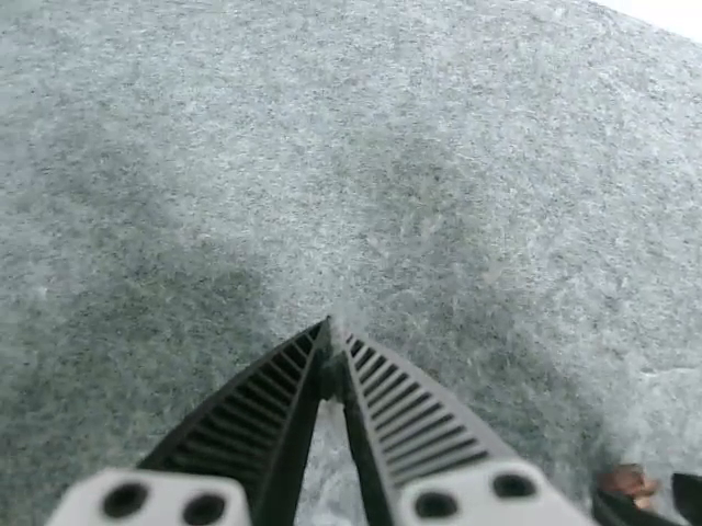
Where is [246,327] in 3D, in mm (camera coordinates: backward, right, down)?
(-183, -39, 24)

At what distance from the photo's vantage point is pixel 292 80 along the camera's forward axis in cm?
24.7

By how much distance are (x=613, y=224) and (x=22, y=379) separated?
0.245m

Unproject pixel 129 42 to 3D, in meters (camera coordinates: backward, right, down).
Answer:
(-0.246, -0.110, -0.109)

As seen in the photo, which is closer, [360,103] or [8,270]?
[8,270]

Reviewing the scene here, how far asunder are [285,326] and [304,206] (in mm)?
55

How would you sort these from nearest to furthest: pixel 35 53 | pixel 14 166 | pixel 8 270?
pixel 8 270
pixel 14 166
pixel 35 53

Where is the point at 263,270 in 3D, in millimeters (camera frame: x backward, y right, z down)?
(-195, -35, 3)

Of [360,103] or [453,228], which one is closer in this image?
[453,228]

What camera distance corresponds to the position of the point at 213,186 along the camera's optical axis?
21.1 cm

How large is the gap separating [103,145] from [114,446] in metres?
0.126

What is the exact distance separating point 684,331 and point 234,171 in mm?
202

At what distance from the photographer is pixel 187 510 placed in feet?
0.235

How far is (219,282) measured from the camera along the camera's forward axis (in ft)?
0.623

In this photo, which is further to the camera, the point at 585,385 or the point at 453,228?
the point at 453,228

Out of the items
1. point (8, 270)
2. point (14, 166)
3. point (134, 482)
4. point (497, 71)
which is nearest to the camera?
point (134, 482)

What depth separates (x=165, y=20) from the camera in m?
0.256

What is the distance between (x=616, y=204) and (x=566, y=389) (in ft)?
0.328

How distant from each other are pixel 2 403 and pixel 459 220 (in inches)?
7.16

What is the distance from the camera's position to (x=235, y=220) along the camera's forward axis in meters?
0.204

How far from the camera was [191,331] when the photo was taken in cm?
18.0

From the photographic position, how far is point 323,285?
0.640ft

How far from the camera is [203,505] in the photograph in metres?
0.074
